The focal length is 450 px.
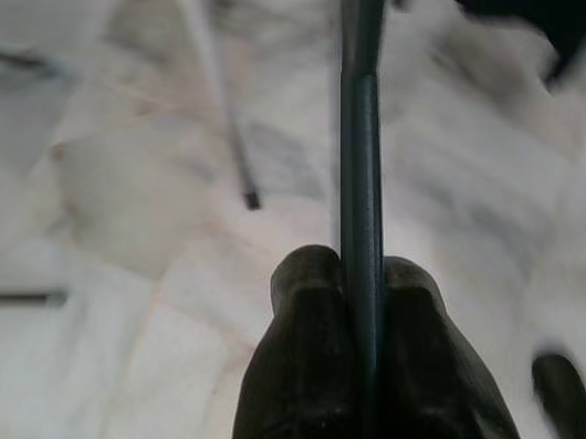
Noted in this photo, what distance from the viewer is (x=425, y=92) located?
0.84 m

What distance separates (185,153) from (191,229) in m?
0.15

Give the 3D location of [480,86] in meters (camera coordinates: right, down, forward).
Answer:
(0.354, -0.251, 0.840)

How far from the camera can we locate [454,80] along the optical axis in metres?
0.85

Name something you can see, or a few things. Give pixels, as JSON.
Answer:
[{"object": "hanger", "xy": [358, 104]}]

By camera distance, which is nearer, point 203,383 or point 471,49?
point 203,383

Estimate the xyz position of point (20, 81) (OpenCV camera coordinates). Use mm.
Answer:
(-542, -275, 918)

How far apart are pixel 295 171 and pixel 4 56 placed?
1.897 ft

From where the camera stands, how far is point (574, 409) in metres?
0.58

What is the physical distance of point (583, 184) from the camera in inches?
30.13

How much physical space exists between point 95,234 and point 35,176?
0.17 metres

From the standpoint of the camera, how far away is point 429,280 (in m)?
0.08

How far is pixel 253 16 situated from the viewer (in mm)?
921

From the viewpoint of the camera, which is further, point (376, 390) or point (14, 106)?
point (14, 106)

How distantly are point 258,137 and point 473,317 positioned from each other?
18.99 inches

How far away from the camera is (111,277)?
0.78 metres

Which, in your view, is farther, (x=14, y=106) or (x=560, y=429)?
(x=14, y=106)

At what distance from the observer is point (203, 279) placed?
751 mm
